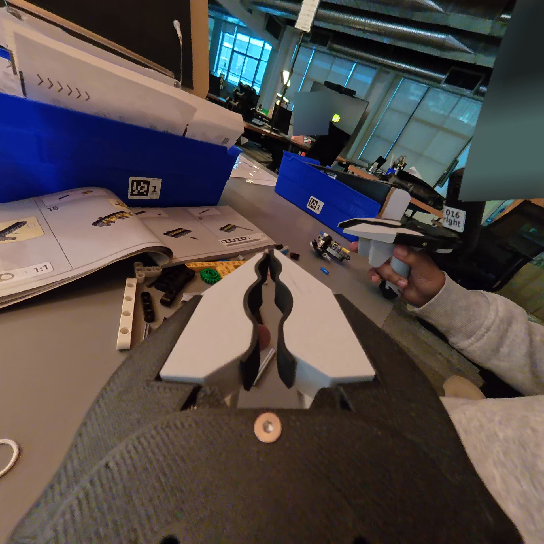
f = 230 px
depth reading for the spot at (86,240): 19.7 centimeters
camera-nearest of the spot at (399,40) and the white beam located at (127,312): the white beam located at (127,312)
camera proximity the small part-built assembly located at (331,248) vs the spot at (245,117): the small part-built assembly located at (331,248)
closest between the spot at (3,520) and the spot at (216,180): the spot at (3,520)
the spot at (225,232) camera range: 33.9 centimeters
